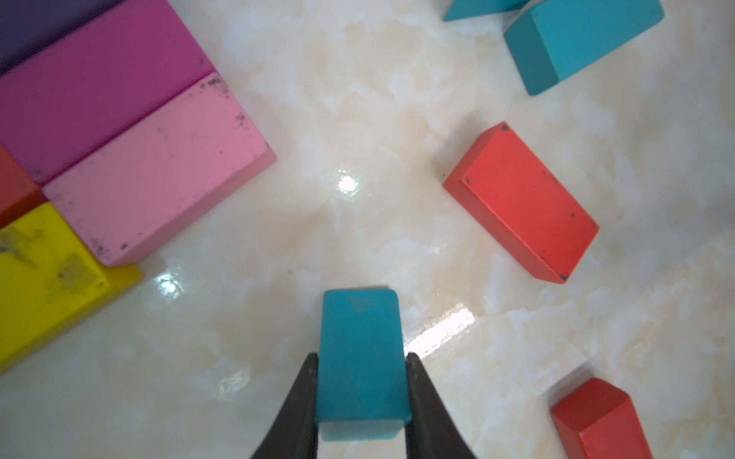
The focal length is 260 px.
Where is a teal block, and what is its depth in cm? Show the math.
Pixel: (363, 410)
Opposite edges: (318, 365), (405, 364)
Size in pixels = √((405 - 318)² + (365 - 364)²) = 87 px
True size ≈ 2.8 cm
Depth = focal length × true size / size in pixels = 260 × 2.8 / 87 = 8.4 cm
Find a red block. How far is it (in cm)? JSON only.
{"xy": [501, 182], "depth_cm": 9.8}
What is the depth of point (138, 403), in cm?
9.2
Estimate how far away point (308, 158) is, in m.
0.101
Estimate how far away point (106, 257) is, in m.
0.077
